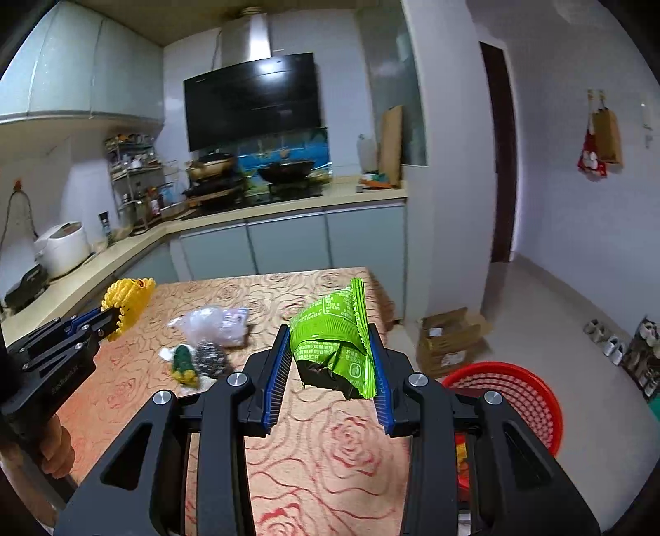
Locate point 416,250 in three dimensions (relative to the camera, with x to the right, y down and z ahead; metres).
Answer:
(0.398, -0.094, 1.098)

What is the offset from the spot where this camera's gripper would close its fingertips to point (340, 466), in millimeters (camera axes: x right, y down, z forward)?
(13, 171, 82)

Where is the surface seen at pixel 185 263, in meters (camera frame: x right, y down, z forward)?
(-0.727, -0.038, 1.150)

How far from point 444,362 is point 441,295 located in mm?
303

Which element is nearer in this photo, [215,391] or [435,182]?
[215,391]

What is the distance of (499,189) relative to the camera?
171.2 cm

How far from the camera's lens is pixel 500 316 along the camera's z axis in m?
1.331

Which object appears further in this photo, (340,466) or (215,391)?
(340,466)

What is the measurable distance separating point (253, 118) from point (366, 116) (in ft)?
2.334

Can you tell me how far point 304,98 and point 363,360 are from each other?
1572 mm

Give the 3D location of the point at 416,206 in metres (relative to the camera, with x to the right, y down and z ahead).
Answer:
(0.379, -0.276, 1.025)

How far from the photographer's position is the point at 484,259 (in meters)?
0.977

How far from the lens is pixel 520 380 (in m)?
0.272

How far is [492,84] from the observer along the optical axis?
52.00 inches

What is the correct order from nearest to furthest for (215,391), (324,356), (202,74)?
(215,391) → (324,356) → (202,74)

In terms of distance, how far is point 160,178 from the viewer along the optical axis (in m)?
1.375

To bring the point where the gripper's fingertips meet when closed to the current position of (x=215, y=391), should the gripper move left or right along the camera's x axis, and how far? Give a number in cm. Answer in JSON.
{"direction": "left", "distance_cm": 3.6}

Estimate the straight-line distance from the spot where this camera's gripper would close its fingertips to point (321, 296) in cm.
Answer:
41.2

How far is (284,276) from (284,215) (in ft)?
1.744

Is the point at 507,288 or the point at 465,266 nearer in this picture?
the point at 465,266

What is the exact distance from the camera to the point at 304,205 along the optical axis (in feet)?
3.601

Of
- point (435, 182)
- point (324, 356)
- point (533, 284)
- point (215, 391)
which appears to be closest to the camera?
point (215, 391)

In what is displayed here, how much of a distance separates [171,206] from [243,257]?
23.72 inches

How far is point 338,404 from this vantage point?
0.291m

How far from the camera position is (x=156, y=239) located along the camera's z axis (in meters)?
0.981

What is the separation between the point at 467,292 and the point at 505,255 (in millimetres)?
1397

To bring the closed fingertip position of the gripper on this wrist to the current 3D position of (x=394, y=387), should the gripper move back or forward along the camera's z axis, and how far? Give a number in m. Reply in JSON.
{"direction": "back", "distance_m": 0.056}
